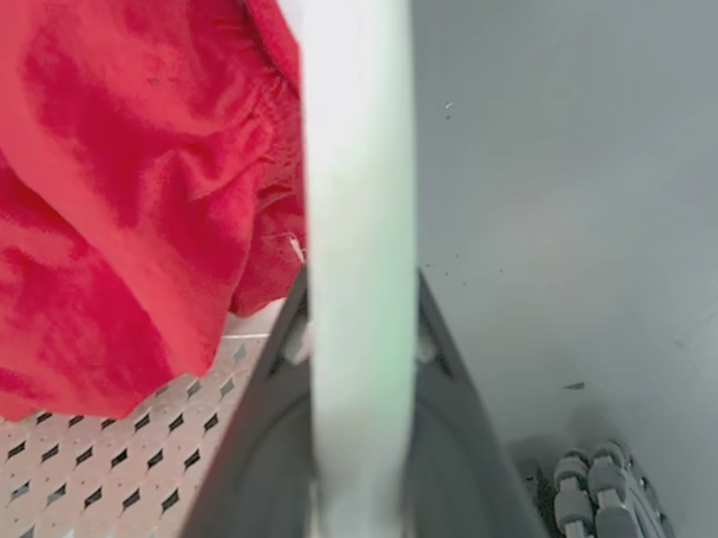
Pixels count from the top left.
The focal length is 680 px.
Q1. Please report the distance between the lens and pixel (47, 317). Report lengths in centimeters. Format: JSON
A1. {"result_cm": 22.6}

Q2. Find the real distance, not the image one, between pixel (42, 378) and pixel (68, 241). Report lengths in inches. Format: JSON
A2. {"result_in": 2.0}

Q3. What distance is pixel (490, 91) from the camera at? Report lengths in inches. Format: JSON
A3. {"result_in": 10.3}

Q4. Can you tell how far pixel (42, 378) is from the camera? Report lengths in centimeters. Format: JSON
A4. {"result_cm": 23.2}

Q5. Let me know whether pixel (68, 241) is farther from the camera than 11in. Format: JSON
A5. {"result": false}

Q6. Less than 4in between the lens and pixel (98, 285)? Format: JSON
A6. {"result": false}

